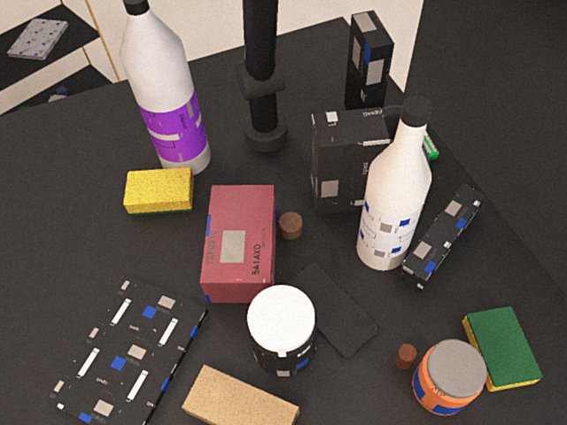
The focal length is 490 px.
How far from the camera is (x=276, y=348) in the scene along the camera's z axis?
0.56 meters

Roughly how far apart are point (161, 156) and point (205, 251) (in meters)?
0.22

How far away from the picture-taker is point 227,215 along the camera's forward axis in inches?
28.29

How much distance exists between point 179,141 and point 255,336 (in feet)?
1.16

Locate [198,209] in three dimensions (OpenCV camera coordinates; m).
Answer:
(-0.140, -0.005, 0.811)

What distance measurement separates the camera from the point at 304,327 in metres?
0.57

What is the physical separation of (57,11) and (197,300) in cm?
181.0

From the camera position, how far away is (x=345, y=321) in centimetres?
68.5

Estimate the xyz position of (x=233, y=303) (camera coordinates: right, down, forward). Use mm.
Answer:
(-73, 133, 716)

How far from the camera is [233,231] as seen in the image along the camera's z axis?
70.3 centimetres

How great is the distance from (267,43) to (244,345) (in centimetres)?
41.8

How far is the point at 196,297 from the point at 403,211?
0.33m

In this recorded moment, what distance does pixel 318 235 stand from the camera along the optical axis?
0.77 meters

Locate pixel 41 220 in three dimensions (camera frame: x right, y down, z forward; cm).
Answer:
(-39.9, 1.4, 81.2)

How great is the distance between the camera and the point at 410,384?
2.106 feet

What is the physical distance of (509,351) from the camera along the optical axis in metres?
0.63

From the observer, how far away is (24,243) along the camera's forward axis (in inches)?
31.07

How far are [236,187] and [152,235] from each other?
0.534 ft
